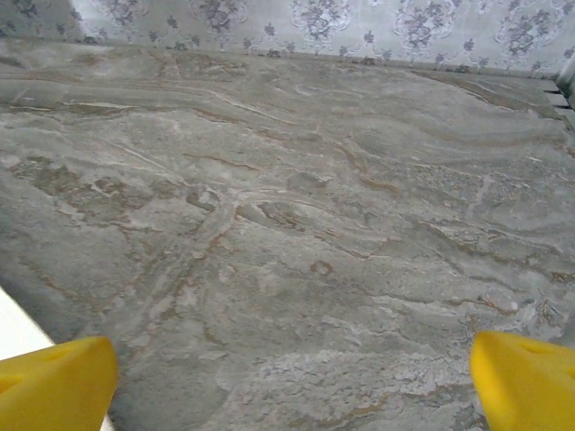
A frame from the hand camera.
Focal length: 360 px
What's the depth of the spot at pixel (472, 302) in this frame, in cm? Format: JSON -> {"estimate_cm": 23.0}
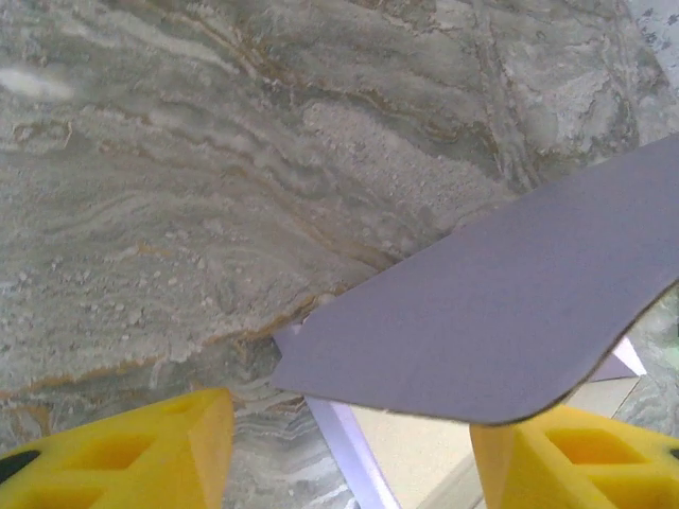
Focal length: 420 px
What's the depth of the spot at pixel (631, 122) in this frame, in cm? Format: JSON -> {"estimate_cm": 45.4}
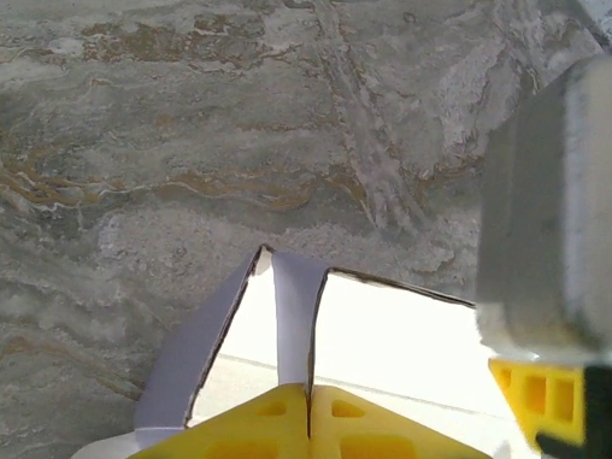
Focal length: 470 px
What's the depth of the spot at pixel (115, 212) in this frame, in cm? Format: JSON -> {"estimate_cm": 24.5}
